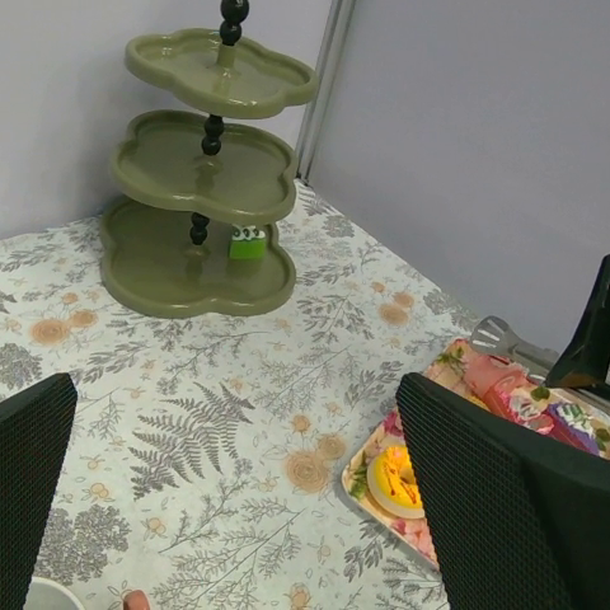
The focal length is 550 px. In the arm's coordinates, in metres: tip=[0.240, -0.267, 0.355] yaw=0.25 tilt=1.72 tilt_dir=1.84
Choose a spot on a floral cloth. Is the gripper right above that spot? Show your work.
Floral cloth: pixel (201, 515)
Where the gripper would land: below the image
Offset right in the image ≈ 0.022 m
Offset up in the image ≈ 0.140 m
Image right, in the arm's axes = (cos(yaw), sin(yaw)) = (cos(0.25), sin(0.25)) = (0.969, 0.247)
Image up, in the arm's axes = (-sin(yaw), cos(yaw)) = (-0.247, 0.969)
Move = offset right × image right + offset up × image up = 0.022 × (0.969, 0.247) + 0.140 × (-0.247, 0.969) = (-0.013, 0.141) m
Target = tip + move = (0.240, -0.267) + (-0.013, 0.141) = (0.227, -0.126) m
Length of the move = √((-0.013)² + 0.141²) = 0.142 m
Lined up (within 0.02 m)? 0.142 ≥ 0.02, so no
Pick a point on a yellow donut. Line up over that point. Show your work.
Yellow donut: pixel (392, 479)
Where the gripper would land: below the image
Offset right in the image ≈ 0.191 m
Offset up in the image ≈ 0.171 m
Image right, in the arm's axes = (cos(yaw), sin(yaw)) = (cos(0.25), sin(0.25)) = (0.969, 0.247)
Image up, in the arm's axes = (-sin(yaw), cos(yaw)) = (-0.247, 0.969)
Move = offset right × image right + offset up × image up = 0.191 × (0.969, 0.247) + 0.171 × (-0.247, 0.969) = (0.143, 0.213) m
Target = tip + move = (0.240, -0.267) + (0.143, 0.213) = (0.383, -0.054) m
Length of the move = √(0.143² + 0.213²) = 0.257 m
Lined up already (within 0.02 m)? 0.257 ≥ 0.02, so no
